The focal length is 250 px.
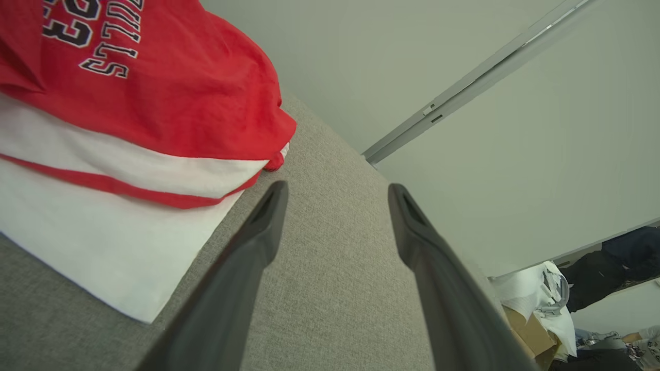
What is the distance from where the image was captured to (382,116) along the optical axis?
26.95 inches

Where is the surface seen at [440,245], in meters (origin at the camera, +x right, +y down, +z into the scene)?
(0.035, 0.021, 0.079)

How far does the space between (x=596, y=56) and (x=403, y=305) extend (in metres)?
0.713

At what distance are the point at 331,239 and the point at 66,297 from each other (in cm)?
19.2

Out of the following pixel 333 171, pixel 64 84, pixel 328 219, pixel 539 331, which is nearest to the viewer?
pixel 64 84

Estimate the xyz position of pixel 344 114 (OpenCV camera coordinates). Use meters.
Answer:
(0.043, -0.178, 0.680)

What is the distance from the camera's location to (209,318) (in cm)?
5.9

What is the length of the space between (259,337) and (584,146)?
0.956m

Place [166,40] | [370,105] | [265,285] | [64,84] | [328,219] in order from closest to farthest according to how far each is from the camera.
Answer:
1. [64,84]
2. [166,40]
3. [265,285]
4. [328,219]
5. [370,105]

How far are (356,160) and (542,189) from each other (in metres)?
0.767

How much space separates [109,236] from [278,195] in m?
0.105

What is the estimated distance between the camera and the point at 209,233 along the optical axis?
0.168 m

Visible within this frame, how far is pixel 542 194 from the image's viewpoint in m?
0.808

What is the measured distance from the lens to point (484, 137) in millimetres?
707

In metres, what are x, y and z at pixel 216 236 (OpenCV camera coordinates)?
(-0.079, 0.040, 0.174)

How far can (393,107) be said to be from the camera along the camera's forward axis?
66.3 cm

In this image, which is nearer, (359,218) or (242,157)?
(242,157)

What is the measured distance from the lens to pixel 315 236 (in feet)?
0.789

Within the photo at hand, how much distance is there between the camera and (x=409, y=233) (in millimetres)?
85

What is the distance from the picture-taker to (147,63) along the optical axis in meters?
0.140

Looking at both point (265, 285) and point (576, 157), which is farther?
point (576, 157)

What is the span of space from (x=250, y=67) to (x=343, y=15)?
1.271 ft
